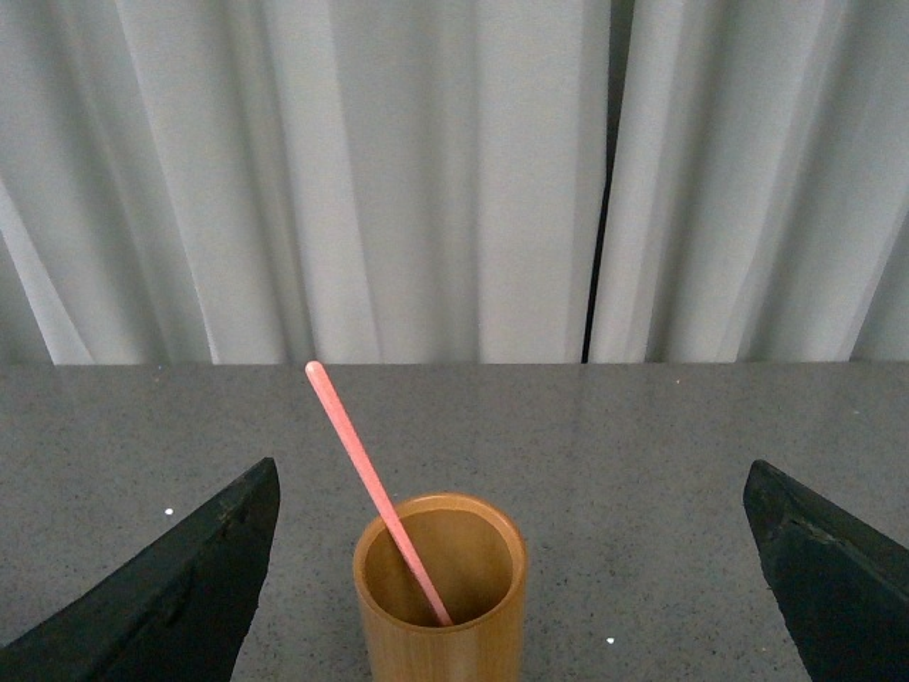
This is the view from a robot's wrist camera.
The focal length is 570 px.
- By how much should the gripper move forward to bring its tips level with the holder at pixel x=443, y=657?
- Approx. 6.7 centimetres.
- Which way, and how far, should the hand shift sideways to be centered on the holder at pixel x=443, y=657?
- Left by 1.3 centimetres.
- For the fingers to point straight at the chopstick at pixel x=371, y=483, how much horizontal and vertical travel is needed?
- Left by 4.9 centimetres, then down by 12.7 centimetres.
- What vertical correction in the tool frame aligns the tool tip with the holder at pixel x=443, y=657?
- Down by 16.6 centimetres.
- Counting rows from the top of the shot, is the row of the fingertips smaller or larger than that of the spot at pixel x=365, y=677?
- Smaller.
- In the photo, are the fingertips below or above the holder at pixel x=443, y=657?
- Above.
